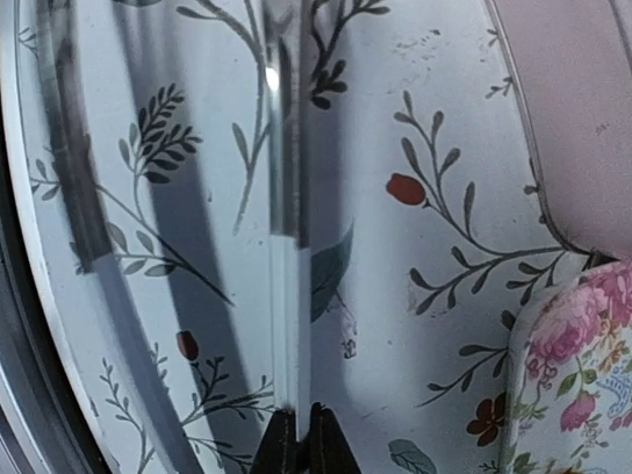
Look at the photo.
**The box wall at pixel [587, 120] — depth?**
0.075 m.

**I'd like the distance from the camera to the surface at [48, 19].**
0.085 m.

**depth of the surface at [335, 266]**
0.099 m.

**Distance of the surface at [407, 382] from the lens?**
0.104 m.

